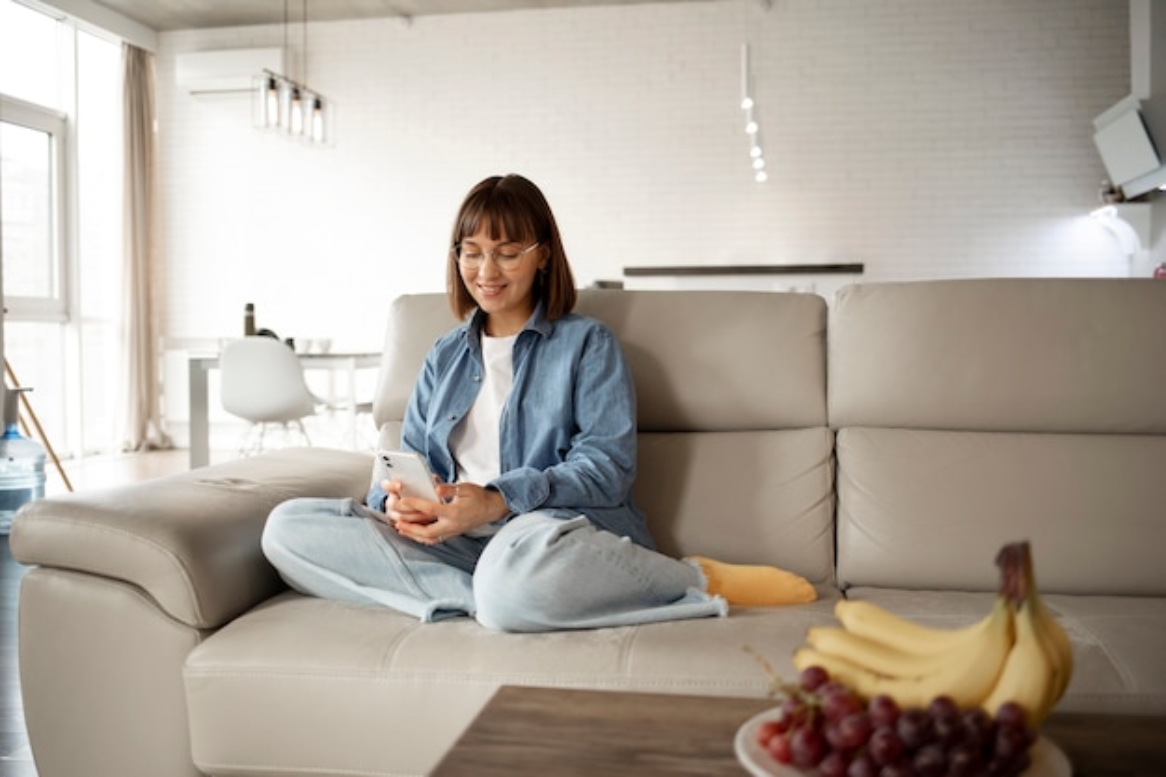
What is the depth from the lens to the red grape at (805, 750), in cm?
82.2
